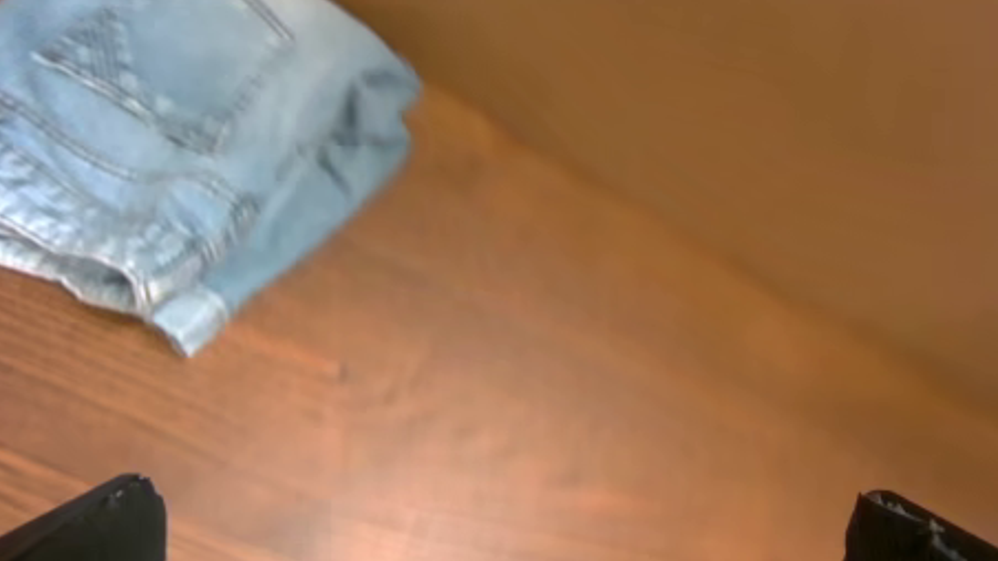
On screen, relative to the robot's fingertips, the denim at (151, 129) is higher.
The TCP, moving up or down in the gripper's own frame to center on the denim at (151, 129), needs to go 1.9 inches down.
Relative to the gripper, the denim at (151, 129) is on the left.
